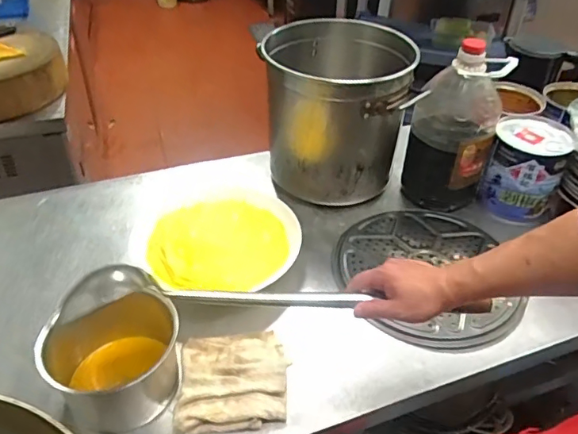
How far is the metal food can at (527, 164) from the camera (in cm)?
104.9
